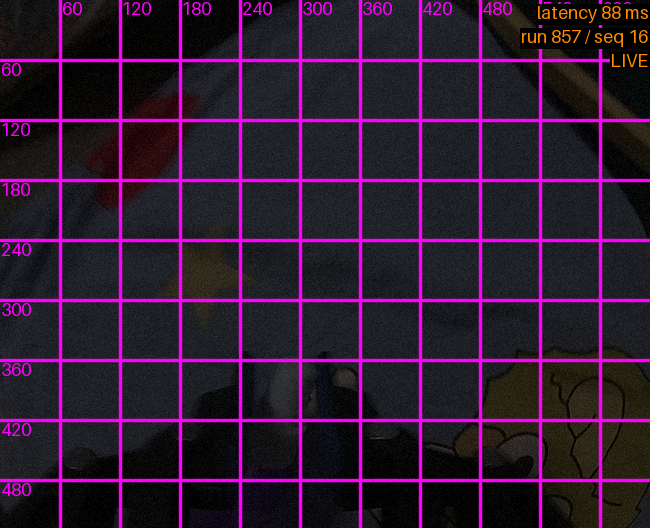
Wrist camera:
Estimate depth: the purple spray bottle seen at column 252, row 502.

around 111 millimeters

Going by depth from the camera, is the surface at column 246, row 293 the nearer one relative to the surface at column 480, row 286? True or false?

false

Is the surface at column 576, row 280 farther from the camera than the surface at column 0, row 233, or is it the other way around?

the surface at column 0, row 233

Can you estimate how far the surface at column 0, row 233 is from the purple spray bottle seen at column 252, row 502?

around 310 millimeters

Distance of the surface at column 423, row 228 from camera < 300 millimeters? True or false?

true

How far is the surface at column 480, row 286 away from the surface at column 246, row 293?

around 107 millimeters

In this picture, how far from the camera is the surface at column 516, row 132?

around 148 millimeters

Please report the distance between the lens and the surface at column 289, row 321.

around 159 millimeters

